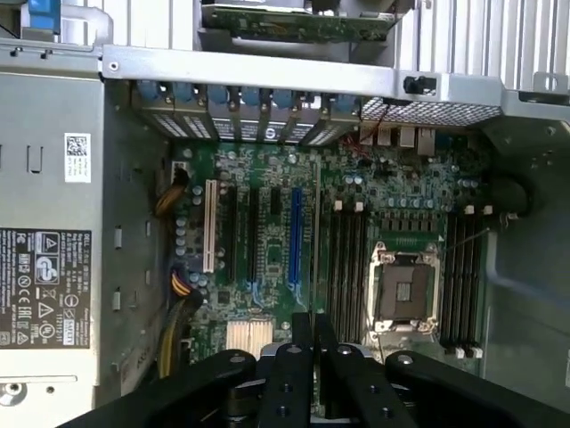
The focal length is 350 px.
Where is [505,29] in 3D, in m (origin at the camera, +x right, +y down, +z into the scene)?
(0.246, -0.209, 0.386)

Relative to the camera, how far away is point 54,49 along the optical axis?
178 millimetres

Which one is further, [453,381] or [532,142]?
[532,142]

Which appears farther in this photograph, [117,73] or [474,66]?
[474,66]

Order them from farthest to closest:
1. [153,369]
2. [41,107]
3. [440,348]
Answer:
[440,348], [153,369], [41,107]

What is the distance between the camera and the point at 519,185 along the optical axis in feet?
1.063

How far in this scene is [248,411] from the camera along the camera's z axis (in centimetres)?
9.6

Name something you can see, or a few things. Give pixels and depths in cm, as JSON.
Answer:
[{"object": "ram", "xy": [316, 231], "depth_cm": 34.7}, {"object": "square processor socket", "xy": [404, 290], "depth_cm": 36.0}]

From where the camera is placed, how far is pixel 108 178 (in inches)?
7.61

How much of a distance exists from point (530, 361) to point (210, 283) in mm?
300

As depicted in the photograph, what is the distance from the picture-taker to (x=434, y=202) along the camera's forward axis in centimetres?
35.9

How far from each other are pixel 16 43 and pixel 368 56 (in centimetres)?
30.2

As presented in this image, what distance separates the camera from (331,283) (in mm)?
350

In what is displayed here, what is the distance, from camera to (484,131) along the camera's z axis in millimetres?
311

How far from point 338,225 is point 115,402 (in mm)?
286

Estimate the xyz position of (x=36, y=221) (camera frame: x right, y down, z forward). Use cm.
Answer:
(-13.0, 0.2, 18.2)

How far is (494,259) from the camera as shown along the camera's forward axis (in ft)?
1.197

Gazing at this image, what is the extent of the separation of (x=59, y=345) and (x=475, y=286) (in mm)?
368
